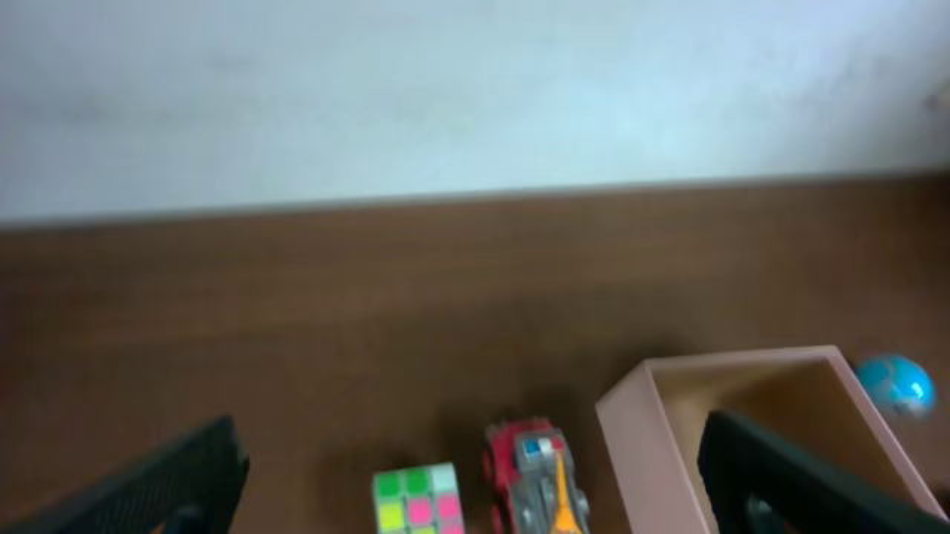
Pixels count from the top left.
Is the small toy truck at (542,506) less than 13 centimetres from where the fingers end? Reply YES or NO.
NO
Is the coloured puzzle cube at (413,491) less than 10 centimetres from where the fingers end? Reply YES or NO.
NO
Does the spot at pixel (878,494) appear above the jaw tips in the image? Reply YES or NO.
NO
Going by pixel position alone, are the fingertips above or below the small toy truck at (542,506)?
above
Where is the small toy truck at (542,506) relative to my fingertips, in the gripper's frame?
4.5 centimetres to the right / 21.8 centimetres down / 15.1 centimetres forward
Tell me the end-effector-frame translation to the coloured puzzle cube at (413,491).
4.3 centimetres to the left / 21.2 centimetres down / 15.8 centimetres forward
